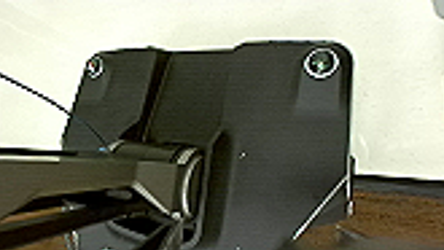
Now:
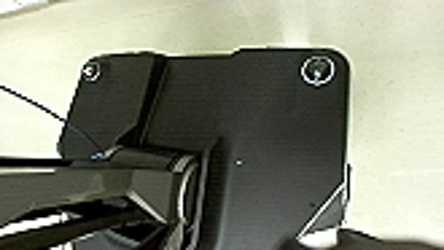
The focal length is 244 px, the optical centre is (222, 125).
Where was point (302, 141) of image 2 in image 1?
[305, 133]
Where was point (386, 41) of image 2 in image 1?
[389, 34]
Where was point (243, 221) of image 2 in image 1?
[247, 214]
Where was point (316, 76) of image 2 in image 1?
[318, 68]
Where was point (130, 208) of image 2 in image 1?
[135, 200]
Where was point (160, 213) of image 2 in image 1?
[165, 205]
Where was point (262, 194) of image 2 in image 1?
[265, 187]
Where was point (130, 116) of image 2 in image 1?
[133, 111]
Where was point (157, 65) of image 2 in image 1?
[160, 60]
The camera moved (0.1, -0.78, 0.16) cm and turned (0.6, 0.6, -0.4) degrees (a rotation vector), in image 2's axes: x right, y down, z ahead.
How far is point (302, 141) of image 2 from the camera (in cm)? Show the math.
Same point in image 1: (305, 133)
Lens distortion: small
With the camera's turn undone = (305, 133) rotated by (-0.6, -0.6, 0.4) degrees = (302, 136)
Parallax in y = 136 − 141 = -5 px, too small to triangulate
Depth ≈ 41.9 cm
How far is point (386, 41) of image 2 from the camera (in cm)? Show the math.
Same point in image 1: (389, 34)
Lens distortion: small
With the camera's turn undone = (389, 34) rotated by (-0.6, -0.6, 0.4) degrees = (385, 39)
Parallax in y = 39 − 41 = -2 px, too small to triangulate
Depth ≈ 66.5 cm
